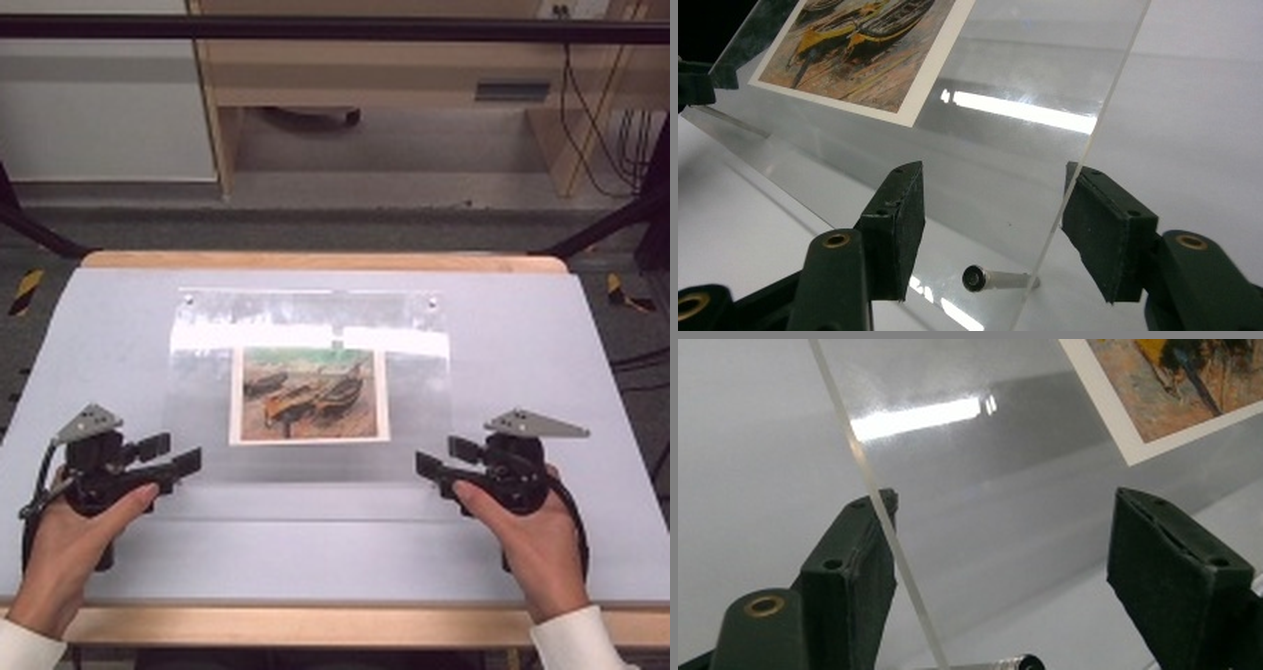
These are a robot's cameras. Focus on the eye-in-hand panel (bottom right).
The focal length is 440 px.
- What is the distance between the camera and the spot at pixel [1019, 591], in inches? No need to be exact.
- 7 in.
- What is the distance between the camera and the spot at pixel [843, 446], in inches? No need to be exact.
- 8 in.
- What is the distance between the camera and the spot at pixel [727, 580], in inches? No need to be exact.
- 6 in.
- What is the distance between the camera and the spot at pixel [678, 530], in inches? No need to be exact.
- 6 in.
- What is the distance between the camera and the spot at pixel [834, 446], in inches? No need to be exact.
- 8 in.
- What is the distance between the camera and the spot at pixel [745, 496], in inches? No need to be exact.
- 6 in.
